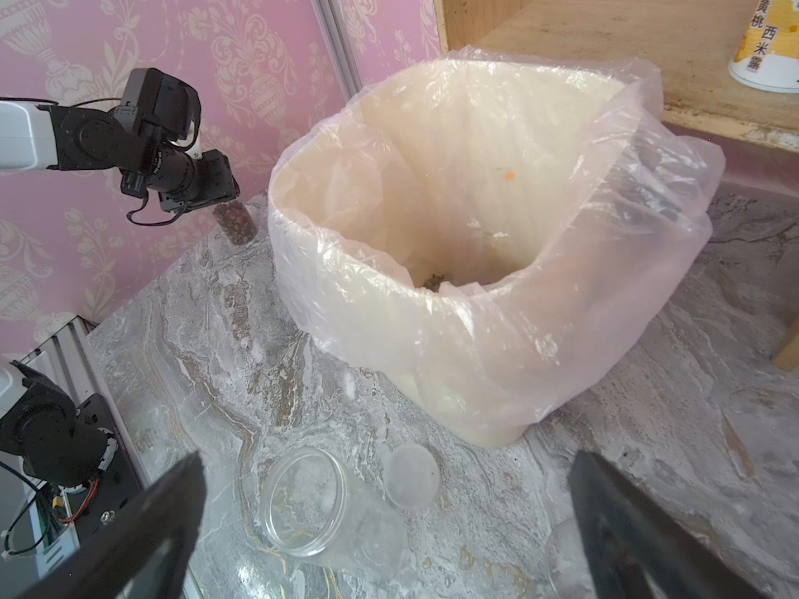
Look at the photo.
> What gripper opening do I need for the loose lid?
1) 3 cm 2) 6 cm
2) 6 cm
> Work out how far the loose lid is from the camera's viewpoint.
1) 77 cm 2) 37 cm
2) 37 cm
